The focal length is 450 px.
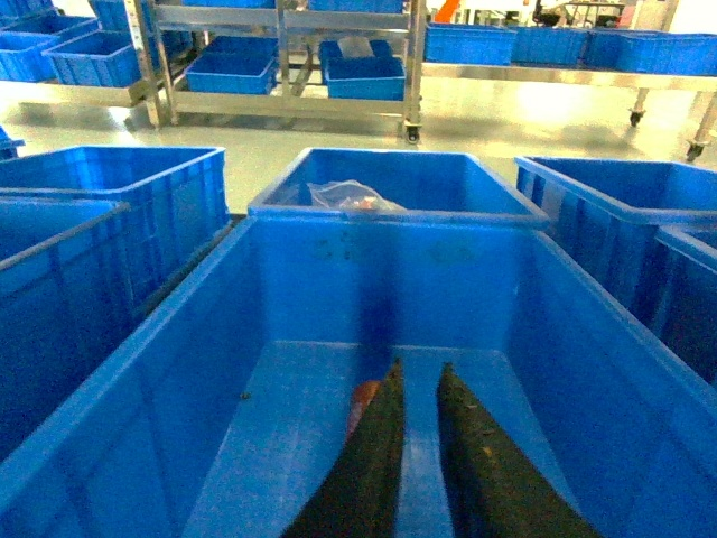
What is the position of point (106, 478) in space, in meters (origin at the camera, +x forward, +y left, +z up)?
(0.220, 0.129, -0.098)

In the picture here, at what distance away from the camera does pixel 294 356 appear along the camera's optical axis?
0.520 meters

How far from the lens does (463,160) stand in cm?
91.6

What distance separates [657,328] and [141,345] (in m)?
0.521

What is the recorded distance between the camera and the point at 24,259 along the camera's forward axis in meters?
0.367

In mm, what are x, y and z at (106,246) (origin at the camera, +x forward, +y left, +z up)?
(484, 283, 36)

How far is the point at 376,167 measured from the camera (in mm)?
922

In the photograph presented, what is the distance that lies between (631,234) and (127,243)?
1.994 feet

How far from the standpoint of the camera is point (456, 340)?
0.544 metres

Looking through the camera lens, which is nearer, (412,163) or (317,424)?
(317,424)

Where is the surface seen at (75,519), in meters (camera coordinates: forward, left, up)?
(0.197, 0.129, -0.106)

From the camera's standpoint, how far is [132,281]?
0.555m

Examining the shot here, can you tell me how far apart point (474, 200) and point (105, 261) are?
60.1 centimetres

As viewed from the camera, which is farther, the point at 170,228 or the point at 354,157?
the point at 354,157

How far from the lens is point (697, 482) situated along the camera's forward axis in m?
0.228

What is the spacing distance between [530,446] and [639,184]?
0.728 m

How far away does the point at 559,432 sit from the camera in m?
0.387

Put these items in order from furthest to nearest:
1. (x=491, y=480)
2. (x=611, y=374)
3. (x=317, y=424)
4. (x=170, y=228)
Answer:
(x=170, y=228), (x=317, y=424), (x=611, y=374), (x=491, y=480)

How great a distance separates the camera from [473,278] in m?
0.513

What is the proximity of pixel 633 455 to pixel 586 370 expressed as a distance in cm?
7.8

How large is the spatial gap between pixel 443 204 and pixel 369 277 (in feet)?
1.594

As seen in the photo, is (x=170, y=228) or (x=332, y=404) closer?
(x=332, y=404)

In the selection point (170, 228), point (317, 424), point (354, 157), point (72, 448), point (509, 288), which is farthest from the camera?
point (354, 157)
